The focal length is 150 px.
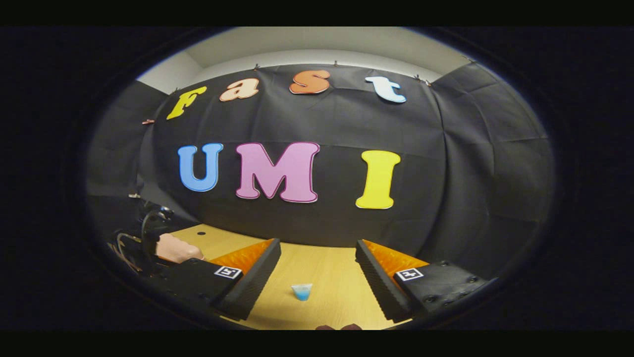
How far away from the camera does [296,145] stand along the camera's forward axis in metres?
0.589

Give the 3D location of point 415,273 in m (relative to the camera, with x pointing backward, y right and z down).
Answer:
(-0.061, 0.061, 0.059)

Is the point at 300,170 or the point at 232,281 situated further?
the point at 300,170

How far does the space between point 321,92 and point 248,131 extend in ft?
1.315

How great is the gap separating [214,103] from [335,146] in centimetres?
84.3

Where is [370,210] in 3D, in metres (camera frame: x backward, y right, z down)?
(-0.619, 0.229, 0.101)

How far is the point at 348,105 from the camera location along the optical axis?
1.791 ft

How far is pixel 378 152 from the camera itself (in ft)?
1.867

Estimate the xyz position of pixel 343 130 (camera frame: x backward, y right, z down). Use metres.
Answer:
(-0.568, 0.106, -0.280)

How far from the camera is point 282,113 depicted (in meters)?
0.570

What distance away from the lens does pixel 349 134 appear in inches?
22.39

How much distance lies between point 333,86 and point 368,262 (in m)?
0.765

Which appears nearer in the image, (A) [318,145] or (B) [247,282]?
(B) [247,282]

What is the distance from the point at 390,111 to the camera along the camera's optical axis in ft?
1.746

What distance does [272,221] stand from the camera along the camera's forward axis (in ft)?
2.189

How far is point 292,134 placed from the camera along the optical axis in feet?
1.919

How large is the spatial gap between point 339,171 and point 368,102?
0.402 meters

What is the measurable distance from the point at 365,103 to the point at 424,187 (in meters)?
0.522

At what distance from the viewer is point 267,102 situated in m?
0.561

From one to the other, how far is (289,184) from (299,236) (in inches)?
10.99

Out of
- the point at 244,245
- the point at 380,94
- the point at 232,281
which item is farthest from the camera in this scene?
the point at 244,245

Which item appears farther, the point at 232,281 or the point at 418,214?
the point at 418,214

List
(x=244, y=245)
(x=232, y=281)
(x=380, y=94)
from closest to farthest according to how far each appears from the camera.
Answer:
(x=232, y=281)
(x=380, y=94)
(x=244, y=245)
